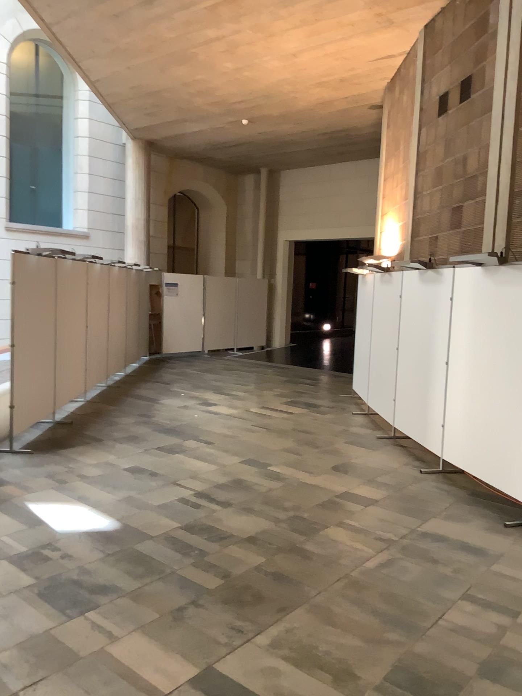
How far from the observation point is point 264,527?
4.05m

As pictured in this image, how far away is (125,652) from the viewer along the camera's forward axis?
2.65 meters

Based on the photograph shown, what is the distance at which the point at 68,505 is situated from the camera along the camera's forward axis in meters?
4.28

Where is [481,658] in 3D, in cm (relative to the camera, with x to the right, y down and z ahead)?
(103, 148, 271)

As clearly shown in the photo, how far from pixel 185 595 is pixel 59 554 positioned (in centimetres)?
91

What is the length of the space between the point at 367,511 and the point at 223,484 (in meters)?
1.20

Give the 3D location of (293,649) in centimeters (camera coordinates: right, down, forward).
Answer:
(16, 145, 273)

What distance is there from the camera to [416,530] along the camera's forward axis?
4113 mm

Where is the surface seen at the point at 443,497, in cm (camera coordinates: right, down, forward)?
(150, 129, 478)

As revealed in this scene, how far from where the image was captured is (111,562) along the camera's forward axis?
3.47 m

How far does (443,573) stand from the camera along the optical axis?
11.5 feet

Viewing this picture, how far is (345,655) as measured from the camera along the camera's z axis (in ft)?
8.87

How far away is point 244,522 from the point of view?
4.12 metres

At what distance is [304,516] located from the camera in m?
4.27
